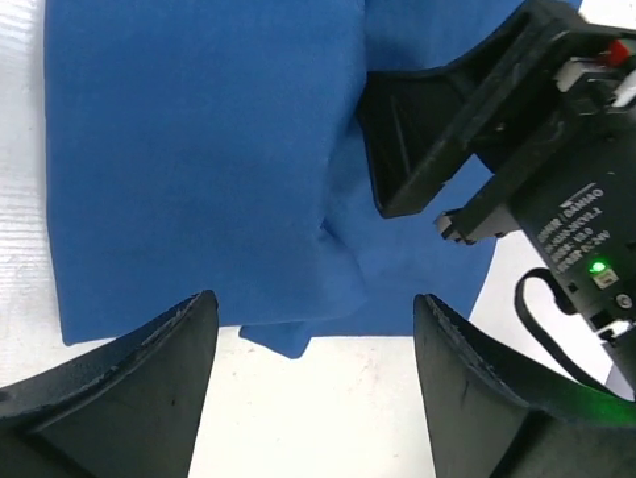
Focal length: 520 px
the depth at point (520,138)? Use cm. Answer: The camera is 18.8cm from point (520,138).
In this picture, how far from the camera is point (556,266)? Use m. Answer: Looks like 0.184m.
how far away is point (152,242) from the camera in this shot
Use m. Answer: The camera is 0.253m from point (152,242).
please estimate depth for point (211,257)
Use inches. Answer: Point (211,257) sits about 10.0in away.
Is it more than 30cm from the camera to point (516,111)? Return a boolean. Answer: False
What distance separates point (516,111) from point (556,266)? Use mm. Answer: 58mm or so.
